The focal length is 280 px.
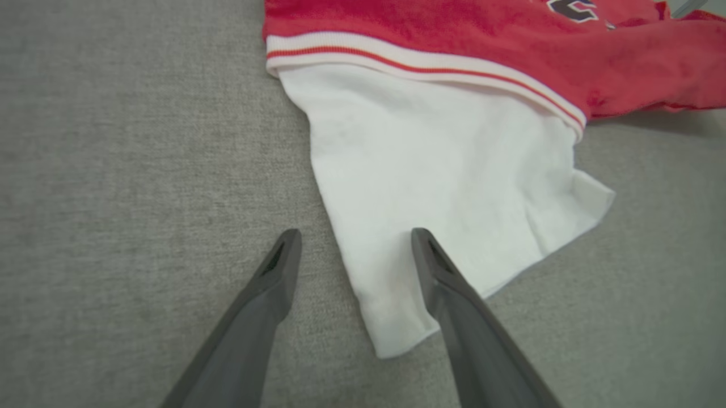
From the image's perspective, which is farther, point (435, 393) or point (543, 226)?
point (543, 226)

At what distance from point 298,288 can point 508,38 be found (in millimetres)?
154

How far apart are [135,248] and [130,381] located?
3.8 cm

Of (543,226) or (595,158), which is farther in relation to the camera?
(595,158)

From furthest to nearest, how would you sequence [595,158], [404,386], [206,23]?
[595,158] → [206,23] → [404,386]

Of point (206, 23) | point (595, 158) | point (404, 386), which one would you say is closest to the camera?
point (404, 386)

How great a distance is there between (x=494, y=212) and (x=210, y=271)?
110mm

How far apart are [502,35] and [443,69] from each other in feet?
0.131

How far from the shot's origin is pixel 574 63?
0.143 metres

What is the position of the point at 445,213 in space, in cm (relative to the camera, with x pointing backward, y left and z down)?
(-11.4, -3.3, -0.1)

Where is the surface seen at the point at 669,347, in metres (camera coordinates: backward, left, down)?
(-0.138, -0.161, 0.069)

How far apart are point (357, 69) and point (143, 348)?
0.407ft

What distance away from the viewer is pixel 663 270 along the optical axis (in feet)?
0.517

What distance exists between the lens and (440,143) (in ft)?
0.402

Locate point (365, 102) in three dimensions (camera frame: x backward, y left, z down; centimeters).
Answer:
(-11.9, -0.1, -4.9)

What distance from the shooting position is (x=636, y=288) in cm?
14.5

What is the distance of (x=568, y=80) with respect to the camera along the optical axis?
0.477ft

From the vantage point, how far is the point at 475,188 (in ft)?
0.390

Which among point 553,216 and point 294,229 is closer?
point 294,229

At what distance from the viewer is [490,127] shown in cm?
12.8

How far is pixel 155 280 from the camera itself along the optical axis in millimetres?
83

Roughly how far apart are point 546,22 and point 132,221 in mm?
207

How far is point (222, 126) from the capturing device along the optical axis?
10.3 centimetres
